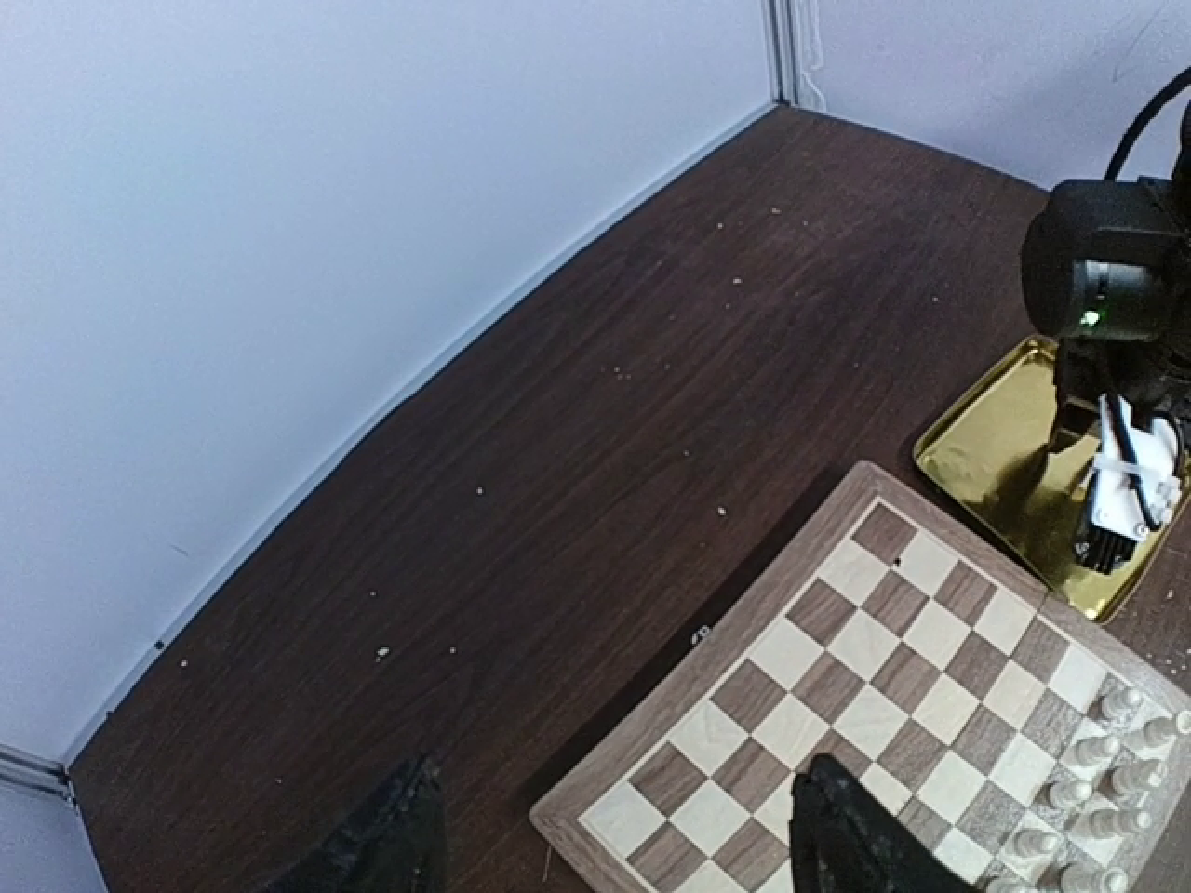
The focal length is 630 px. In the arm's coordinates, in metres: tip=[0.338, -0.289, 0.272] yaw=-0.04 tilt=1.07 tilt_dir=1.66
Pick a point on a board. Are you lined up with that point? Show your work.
Board: at (890, 646)
Where the gripper would land if lowered straight down: (720, 835)
Offset right in the picture: about 0.098 m
Offset up in the picture: about 0.090 m
Picture right, in the arm's axes = (cos(yaw), sin(yaw)) = (cos(-0.04), sin(-0.04)) = (0.999, -0.040)
Picture up, in the arm's axes = (-sin(yaw), cos(yaw)) = (0.040, 0.999)
Move = offset right * picture right + offset up * picture up = 0.098 * (0.999, -0.040) + 0.090 * (0.040, 0.999) = (0.102, 0.086) m
Goal = tip + move = (0.338, -0.289) + (0.102, 0.086) = (0.440, -0.203) m
Length of the move = sqrt(0.102^2 + 0.086^2) = 0.133 m
Lined up (within 0.02 m)? 0.133 >= 0.02, so no
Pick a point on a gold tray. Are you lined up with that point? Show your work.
Gold tray: at (981, 451)
Where the gripper would land if lowered straight down: (720, 835)
Offset right in the picture: about 0.199 m
Offset up in the picture: about 0.221 m
Picture right, in the arm's axes = (cos(yaw), sin(yaw)) = (cos(-0.04), sin(-0.04)) = (0.999, -0.040)
Picture up, in the arm's axes = (-sin(yaw), cos(yaw)) = (0.040, 0.999)
Move = offset right * picture right + offset up * picture up = 0.199 * (0.999, -0.040) + 0.221 * (0.040, 0.999) = (0.208, 0.213) m
Goal = tip + move = (0.338, -0.289) + (0.208, 0.213) = (0.546, -0.076) m
Length of the move = sqrt(0.208^2 + 0.213^2) = 0.298 m
Lined up (within 0.02 m)? 0.298 >= 0.02, so no
